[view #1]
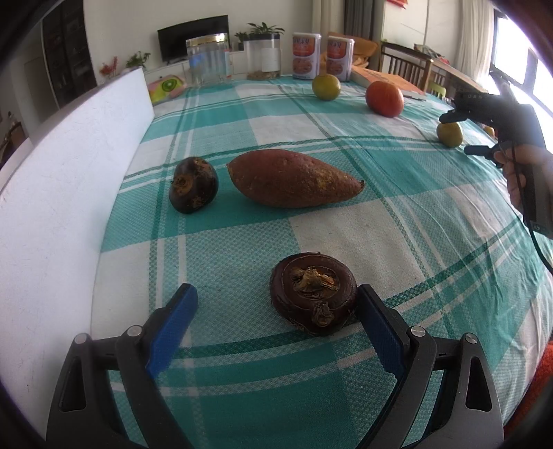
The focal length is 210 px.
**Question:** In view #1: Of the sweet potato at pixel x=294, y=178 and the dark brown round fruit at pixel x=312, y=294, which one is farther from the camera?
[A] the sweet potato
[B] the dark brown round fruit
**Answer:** [A] the sweet potato

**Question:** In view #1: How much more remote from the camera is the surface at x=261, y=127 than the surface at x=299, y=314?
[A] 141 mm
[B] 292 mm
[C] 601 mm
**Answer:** [A] 141 mm

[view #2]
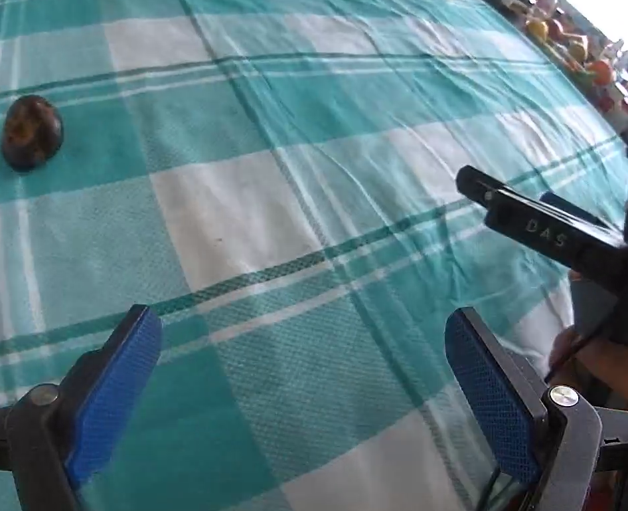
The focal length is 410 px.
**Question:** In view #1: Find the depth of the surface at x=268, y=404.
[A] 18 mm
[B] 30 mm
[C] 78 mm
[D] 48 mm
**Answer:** [C] 78 mm

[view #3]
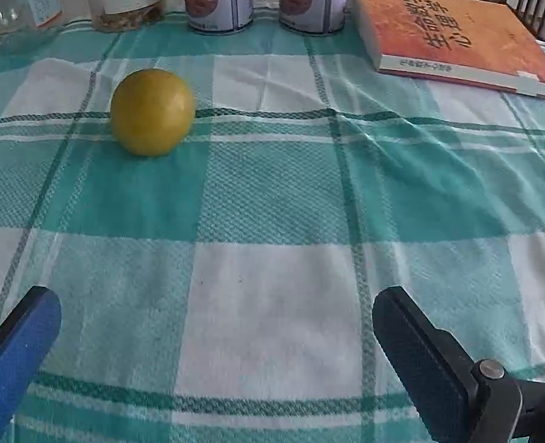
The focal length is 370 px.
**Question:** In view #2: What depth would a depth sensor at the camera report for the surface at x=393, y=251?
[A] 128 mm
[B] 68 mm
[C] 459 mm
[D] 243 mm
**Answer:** [D] 243 mm

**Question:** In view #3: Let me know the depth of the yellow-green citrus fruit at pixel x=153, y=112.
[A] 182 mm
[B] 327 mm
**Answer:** [A] 182 mm

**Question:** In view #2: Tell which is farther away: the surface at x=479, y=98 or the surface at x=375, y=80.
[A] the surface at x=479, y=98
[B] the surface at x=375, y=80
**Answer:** [A] the surface at x=479, y=98

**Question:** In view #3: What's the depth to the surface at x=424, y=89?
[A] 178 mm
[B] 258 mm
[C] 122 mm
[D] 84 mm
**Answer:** [B] 258 mm

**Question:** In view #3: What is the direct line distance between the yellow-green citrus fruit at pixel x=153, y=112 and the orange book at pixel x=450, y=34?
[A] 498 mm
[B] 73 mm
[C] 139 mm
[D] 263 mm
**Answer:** [D] 263 mm

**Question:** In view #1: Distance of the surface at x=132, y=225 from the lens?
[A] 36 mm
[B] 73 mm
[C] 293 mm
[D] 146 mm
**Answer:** [D] 146 mm

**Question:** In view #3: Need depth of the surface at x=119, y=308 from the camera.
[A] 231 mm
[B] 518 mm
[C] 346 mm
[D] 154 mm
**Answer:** [D] 154 mm

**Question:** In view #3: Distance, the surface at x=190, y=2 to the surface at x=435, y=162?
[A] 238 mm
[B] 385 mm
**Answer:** [A] 238 mm

